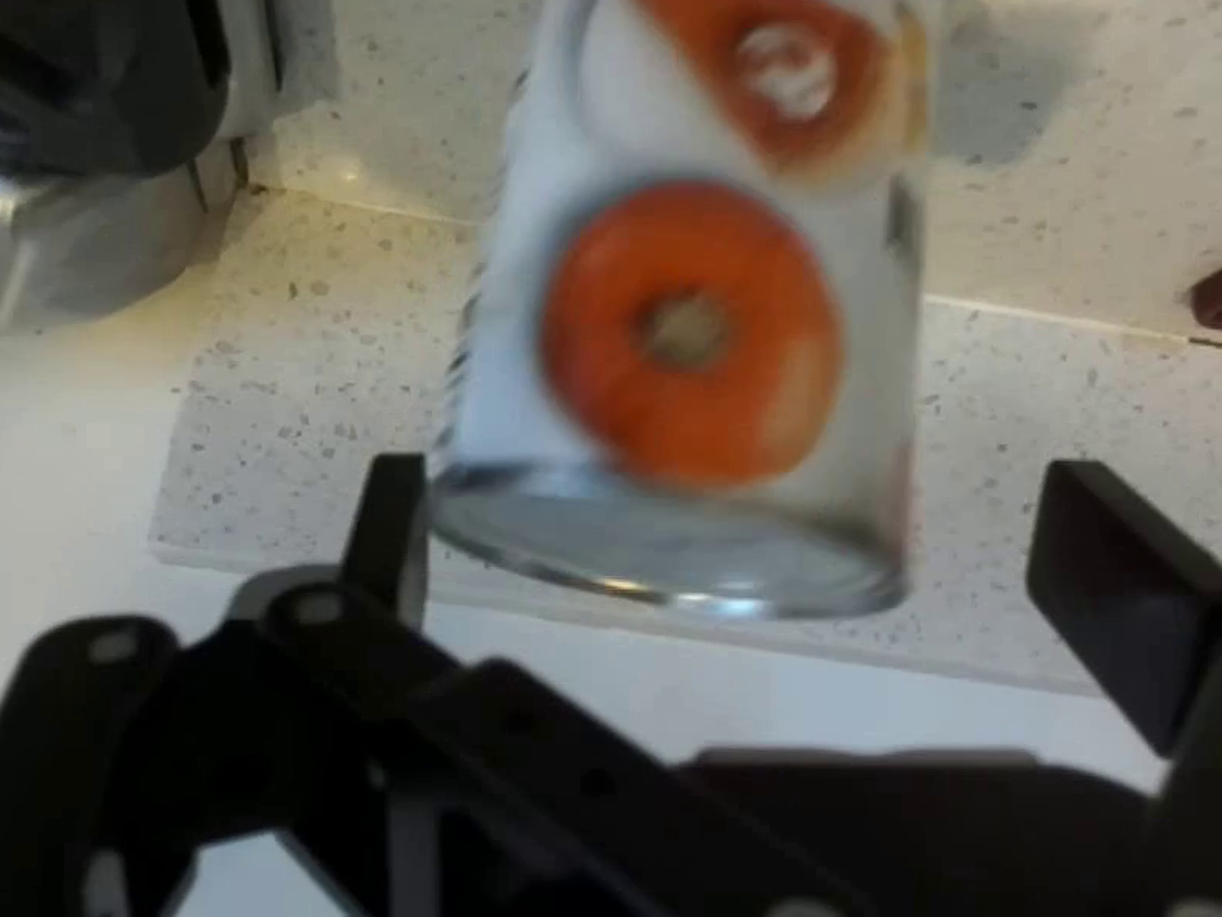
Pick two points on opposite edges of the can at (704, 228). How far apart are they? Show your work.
True size ≈ 6.4 cm
Opposite edges: (495, 212), (919, 245)
Size in the image = √((919 - 495)² + (245 - 212)²) = 425 px
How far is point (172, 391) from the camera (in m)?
0.29
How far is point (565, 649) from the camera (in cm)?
28.5
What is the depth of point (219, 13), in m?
0.21
